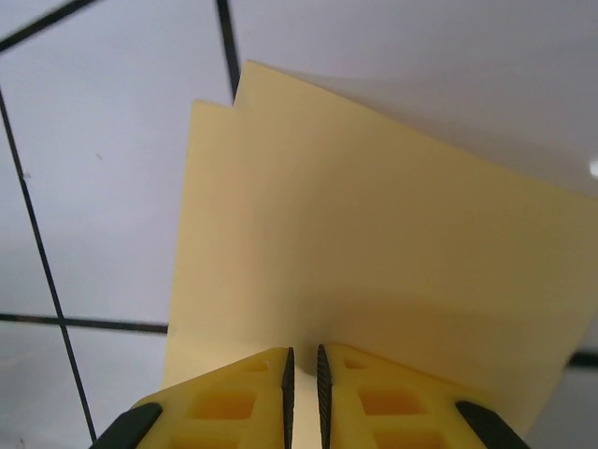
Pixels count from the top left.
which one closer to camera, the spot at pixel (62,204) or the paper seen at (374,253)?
paper seen at (374,253)
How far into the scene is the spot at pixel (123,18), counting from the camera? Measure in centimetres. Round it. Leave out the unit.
10
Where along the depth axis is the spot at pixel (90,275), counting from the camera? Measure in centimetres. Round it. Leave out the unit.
13
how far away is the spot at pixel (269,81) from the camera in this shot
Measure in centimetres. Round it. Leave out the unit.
8
